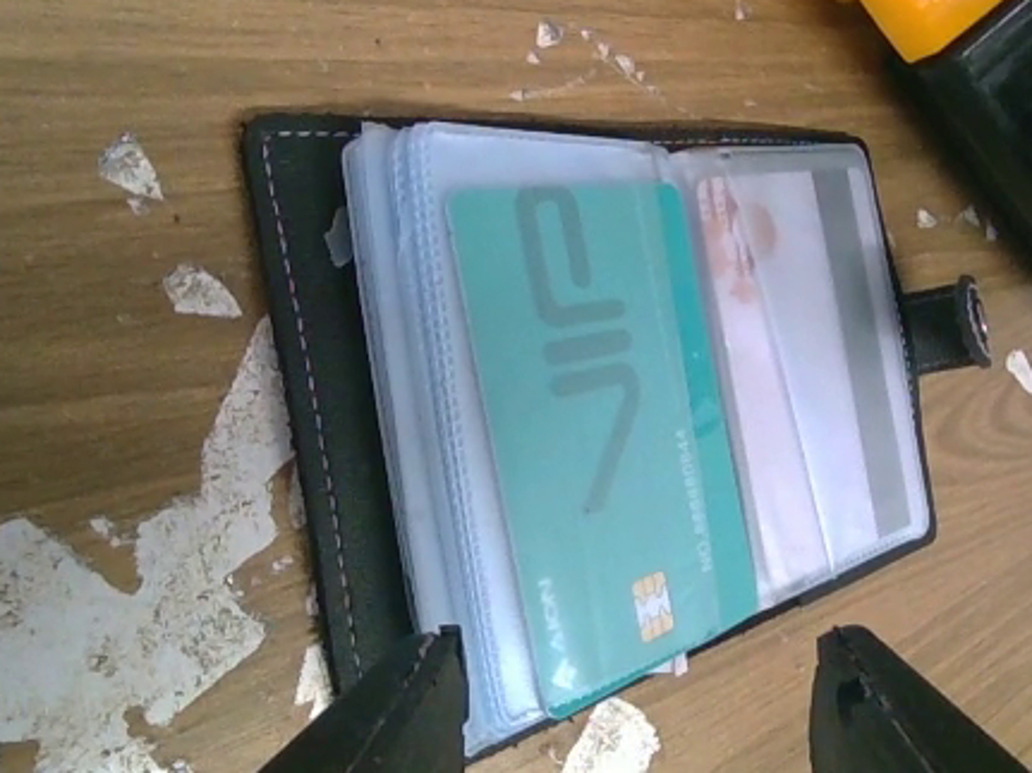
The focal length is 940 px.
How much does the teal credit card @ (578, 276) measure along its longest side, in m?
about 0.084 m

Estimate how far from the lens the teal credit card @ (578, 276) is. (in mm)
about 163 mm

